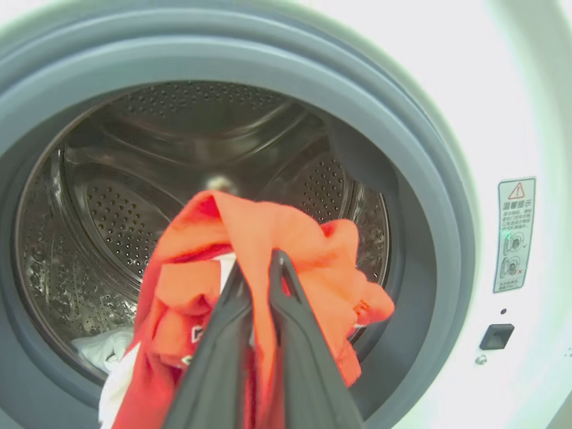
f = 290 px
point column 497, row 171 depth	15.9 cm.
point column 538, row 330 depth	20.4 cm.
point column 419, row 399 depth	22.1 cm.
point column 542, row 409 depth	23.3 cm.
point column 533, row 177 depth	16.4 cm.
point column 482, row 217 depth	17.1 cm.
